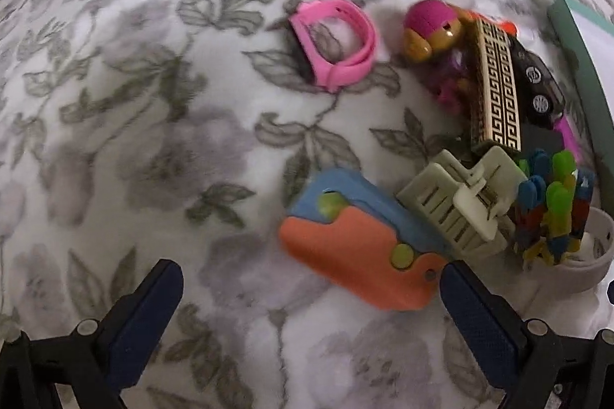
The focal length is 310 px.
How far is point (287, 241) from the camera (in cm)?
12.1
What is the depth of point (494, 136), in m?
0.113
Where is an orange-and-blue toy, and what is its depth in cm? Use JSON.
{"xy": [360, 240], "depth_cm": 12.1}
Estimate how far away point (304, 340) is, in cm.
12.6
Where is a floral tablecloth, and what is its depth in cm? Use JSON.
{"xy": [121, 111], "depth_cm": 16.0}
